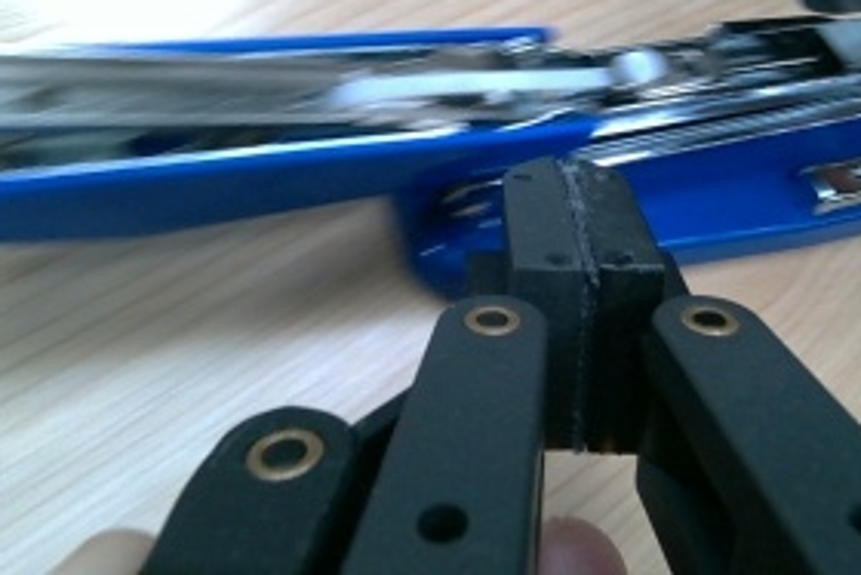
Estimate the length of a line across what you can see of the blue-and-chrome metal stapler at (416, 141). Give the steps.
True span ≈ 4.2 cm
Opposite edges: (411, 36), (423, 275)
Apparent span = √((423 - 411)² + (275 - 36)²) = 239 px
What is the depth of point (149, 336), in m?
0.111
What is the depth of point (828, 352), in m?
0.136
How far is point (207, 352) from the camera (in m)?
0.112
